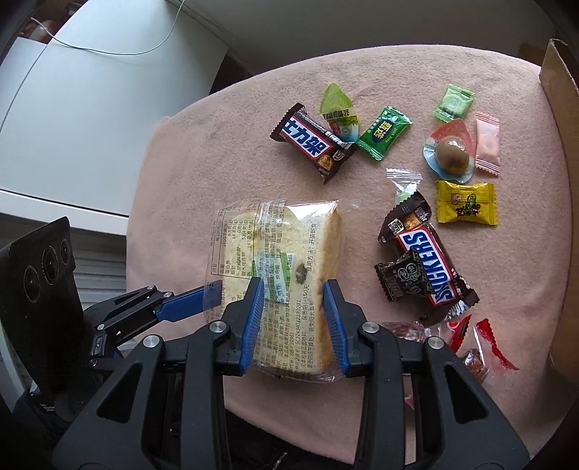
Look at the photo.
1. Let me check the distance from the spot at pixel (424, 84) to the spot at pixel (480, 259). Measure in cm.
roughly 15.3cm
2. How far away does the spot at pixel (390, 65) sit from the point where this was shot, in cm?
15.8cm, roughly.
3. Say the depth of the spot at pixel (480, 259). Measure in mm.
Maybe 111mm.
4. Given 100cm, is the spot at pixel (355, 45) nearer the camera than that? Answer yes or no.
yes
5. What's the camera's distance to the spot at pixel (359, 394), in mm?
Looks like 134mm.
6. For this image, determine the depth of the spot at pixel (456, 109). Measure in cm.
The spot at pixel (456, 109) sits about 12.3cm away.
